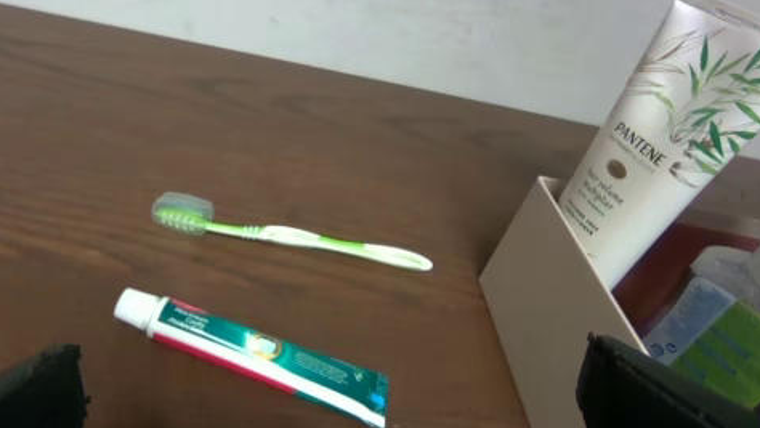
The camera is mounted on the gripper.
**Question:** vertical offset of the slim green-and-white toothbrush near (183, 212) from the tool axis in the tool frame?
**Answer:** 9.1 cm down

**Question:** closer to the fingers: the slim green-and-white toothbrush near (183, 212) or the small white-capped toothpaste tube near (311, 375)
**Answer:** small white-capped toothpaste tube

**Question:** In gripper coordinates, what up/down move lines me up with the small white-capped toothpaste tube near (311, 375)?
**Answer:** 12.7 cm down

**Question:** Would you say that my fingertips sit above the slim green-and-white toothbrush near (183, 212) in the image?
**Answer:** no

